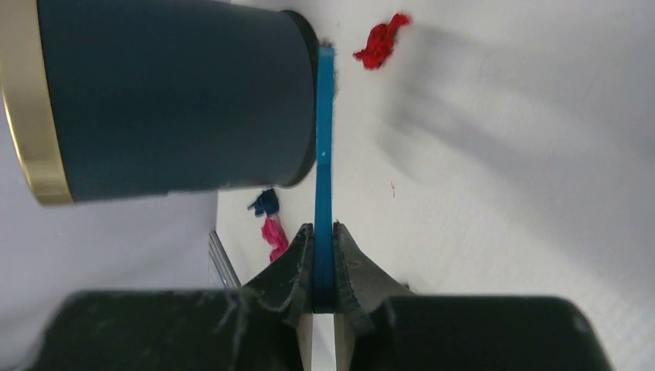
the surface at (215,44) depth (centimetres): 31.1
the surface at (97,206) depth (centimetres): 68.8
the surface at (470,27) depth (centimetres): 22.3
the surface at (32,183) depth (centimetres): 26.2
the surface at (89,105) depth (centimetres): 25.6
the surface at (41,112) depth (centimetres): 24.0
